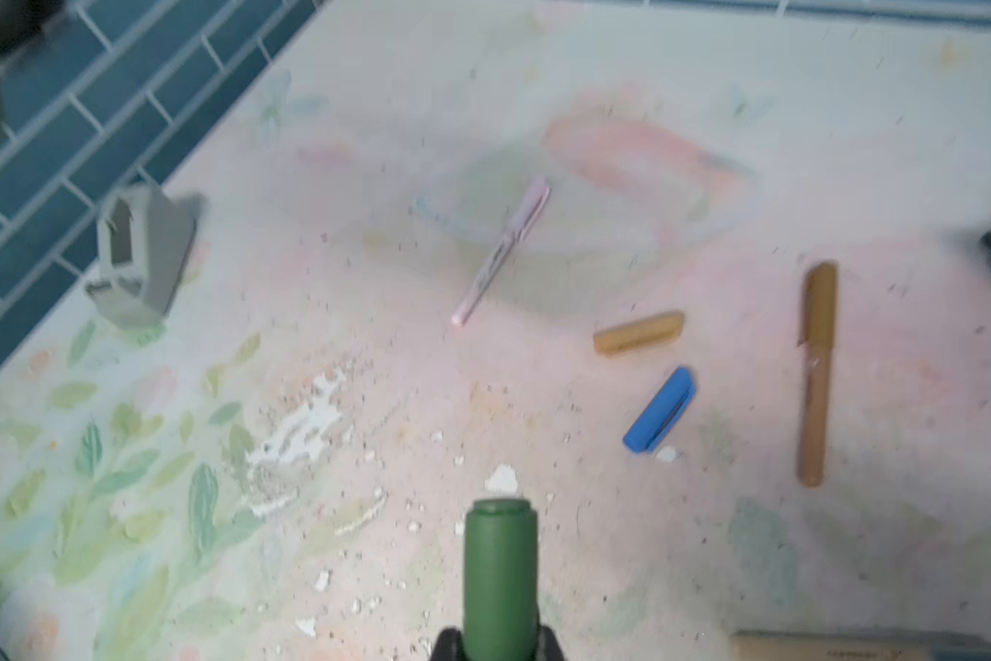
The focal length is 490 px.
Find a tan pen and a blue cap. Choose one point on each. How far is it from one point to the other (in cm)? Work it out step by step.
Tan pen: at (818, 296), depth ≈ 30.6 cm
Blue cap: at (659, 417), depth ≈ 29.4 cm
Offset across the image ≈ 12.5 cm
Depth offset = 30.6 - 29.4 = 1.2 cm
Total distance = √(offset across the image² + depth offset²) = √(12.5² + 1.2²) = 12.6 cm
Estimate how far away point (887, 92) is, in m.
0.375
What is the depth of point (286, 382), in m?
0.379
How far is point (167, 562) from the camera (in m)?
0.336
